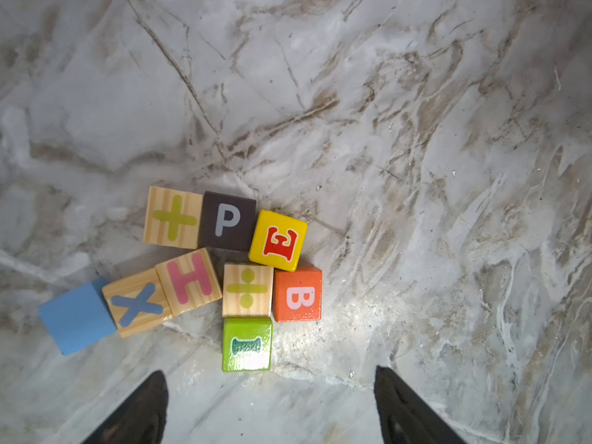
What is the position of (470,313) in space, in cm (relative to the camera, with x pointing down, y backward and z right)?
(6.7, -21.1, 13.3)

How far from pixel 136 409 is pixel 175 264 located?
0.260 feet

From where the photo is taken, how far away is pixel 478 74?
0.672 ft

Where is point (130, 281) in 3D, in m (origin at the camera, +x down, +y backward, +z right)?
(0.030, -0.134, -0.091)

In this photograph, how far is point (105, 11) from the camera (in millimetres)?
140

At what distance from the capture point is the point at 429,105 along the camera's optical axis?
0.195 m

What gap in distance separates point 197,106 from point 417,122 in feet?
0.484

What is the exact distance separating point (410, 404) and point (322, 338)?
110 millimetres

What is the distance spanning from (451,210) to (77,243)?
0.247m

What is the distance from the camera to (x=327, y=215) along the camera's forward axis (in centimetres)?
17.8

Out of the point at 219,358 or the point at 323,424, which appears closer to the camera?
the point at 219,358

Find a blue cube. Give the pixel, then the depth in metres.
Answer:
(77, 317), 0.126 metres

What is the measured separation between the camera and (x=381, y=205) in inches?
7.42

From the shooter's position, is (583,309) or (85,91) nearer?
(85,91)

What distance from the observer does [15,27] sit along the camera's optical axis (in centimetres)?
12.9

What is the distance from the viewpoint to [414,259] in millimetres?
197

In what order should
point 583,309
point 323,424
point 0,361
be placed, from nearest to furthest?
point 0,361 → point 323,424 → point 583,309

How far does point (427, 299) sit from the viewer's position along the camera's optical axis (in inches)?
7.90
